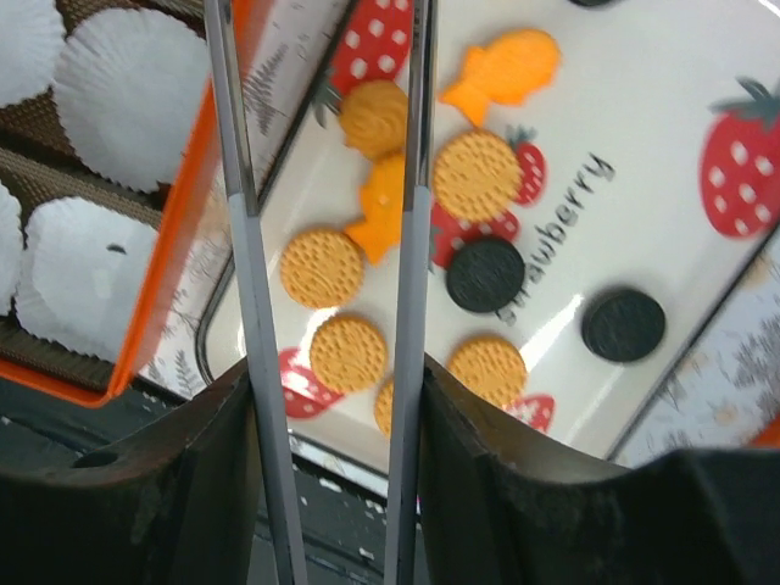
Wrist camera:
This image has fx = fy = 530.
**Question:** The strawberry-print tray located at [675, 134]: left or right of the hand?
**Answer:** right

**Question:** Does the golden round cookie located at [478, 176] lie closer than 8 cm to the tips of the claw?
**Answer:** no

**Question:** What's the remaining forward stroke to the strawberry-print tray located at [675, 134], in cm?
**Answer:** 17.5

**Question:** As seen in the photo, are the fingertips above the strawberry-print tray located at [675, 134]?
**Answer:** no

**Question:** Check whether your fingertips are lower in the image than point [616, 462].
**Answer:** no

